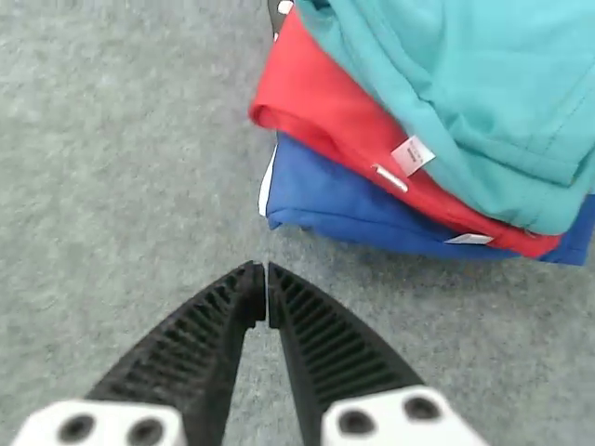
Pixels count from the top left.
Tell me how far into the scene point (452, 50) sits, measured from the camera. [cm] 15.1 cm
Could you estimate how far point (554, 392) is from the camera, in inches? 9.0 in
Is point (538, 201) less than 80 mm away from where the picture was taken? no
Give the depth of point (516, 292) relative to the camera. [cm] 23.9 cm
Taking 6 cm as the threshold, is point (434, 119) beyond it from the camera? yes
